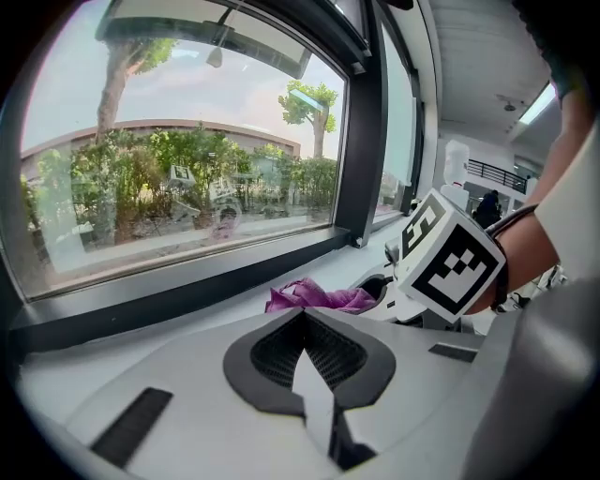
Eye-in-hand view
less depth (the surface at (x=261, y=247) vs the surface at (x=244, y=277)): The surface at (x=244, y=277).
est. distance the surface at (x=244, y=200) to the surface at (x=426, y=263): 31 centimeters.
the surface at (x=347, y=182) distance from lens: 45 centimeters.
